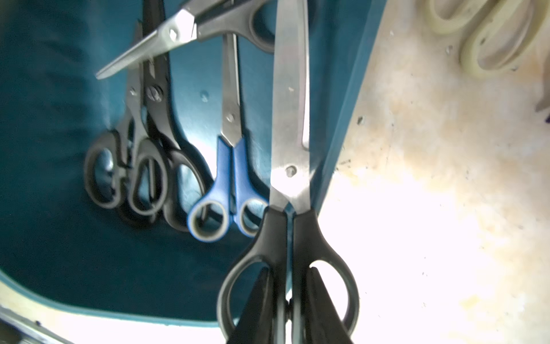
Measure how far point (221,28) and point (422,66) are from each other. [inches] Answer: 5.8 in
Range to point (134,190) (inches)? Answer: 6.2 in
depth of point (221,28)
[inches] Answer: 4.7 in
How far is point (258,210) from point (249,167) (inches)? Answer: 1.4 in
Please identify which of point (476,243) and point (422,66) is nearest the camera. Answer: point (422,66)
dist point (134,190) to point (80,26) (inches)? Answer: 4.4 in
